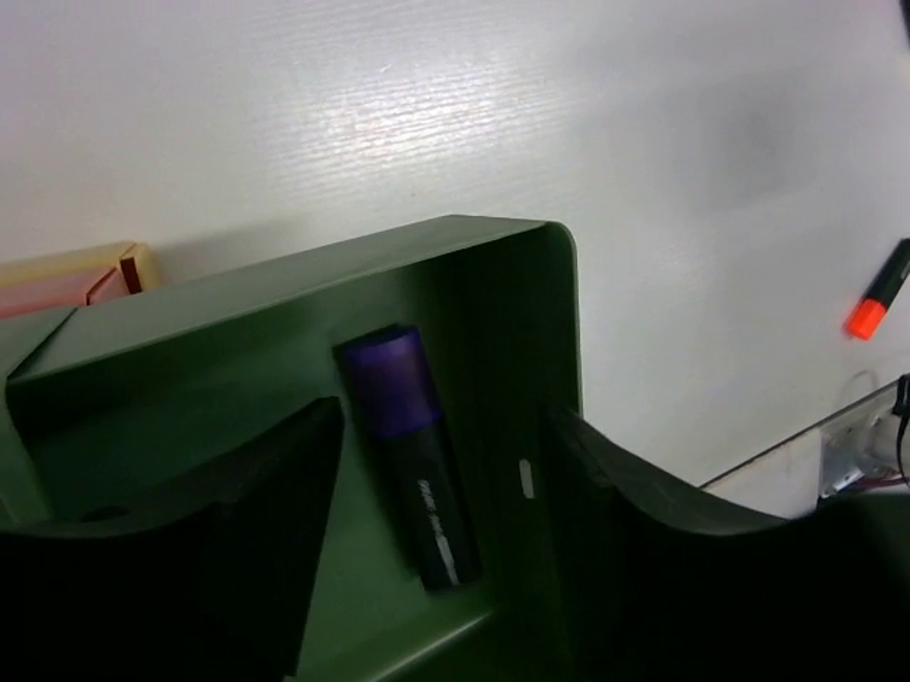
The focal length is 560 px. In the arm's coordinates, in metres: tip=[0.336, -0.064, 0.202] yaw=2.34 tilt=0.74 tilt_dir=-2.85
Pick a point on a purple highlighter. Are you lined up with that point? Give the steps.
Purple highlighter: pixel (384, 363)
Going straight down, the gripper lands at: (397, 375)
Offset right in the image ~ -0.004 m
Offset up in the image ~ 0.006 m
Image right, in the arm's axes = (cos(yaw), sin(yaw)) = (cos(2.34), sin(2.34)) = (-0.696, 0.718)
Image up, in the arm's axes = (-sin(yaw), cos(yaw)) = (-0.718, -0.696)
Move = offset right * image right + offset up * image up = -0.004 * (-0.696, 0.718) + 0.006 * (-0.718, -0.696) = (-0.002, -0.007) m
Goal = tip + move = (0.336, -0.064) + (-0.002, -0.007) = (0.334, -0.071) m
Distance to move = sqrt((-0.002)**2 + (-0.007)**2) = 0.007 m
Lined up (within 0.02 m)? 0.007 < 0.02, so yes
